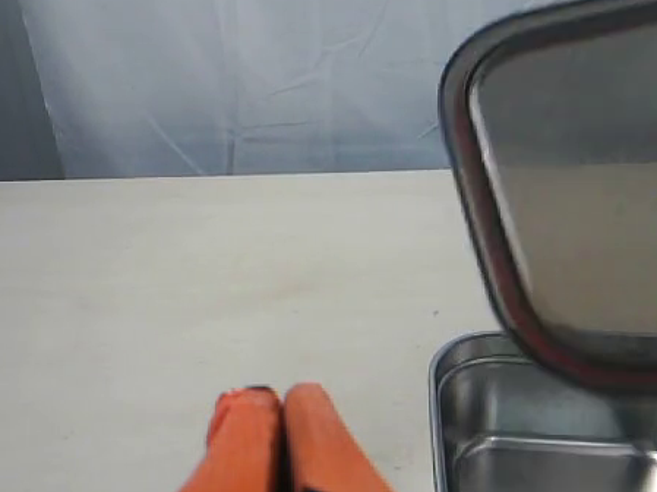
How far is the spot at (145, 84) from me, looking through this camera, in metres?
0.725 metres

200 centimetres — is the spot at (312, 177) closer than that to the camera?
yes

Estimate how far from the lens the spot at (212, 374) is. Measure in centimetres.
43.8 centimetres

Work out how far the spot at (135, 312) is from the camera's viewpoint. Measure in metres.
0.494 metres

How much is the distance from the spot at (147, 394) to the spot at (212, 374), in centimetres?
4.1 centimetres

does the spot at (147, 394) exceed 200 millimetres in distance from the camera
yes

